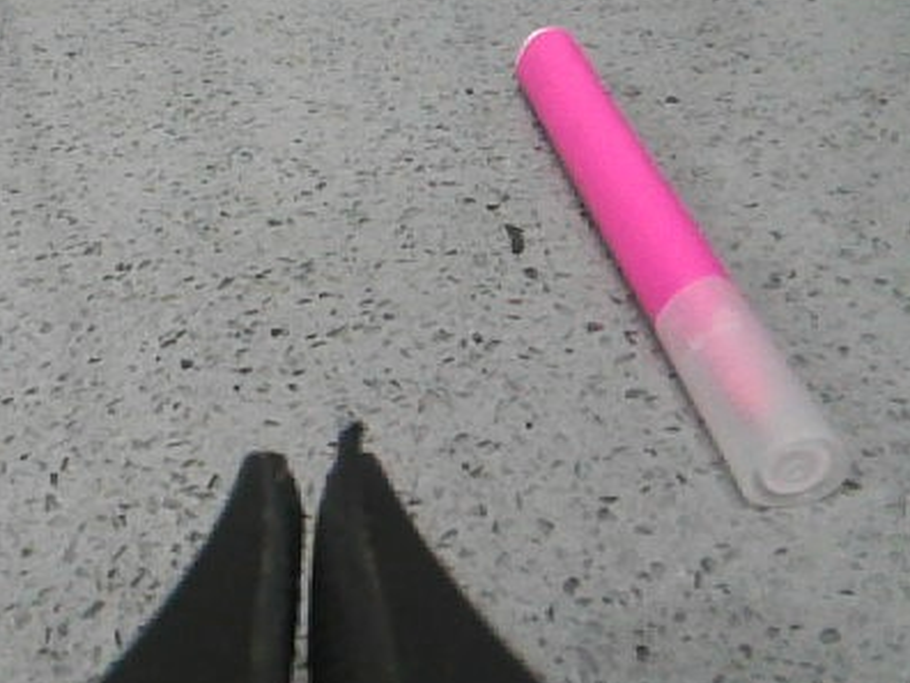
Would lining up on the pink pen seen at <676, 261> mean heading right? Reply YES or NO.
YES
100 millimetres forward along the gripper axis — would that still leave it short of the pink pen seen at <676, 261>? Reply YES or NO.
NO
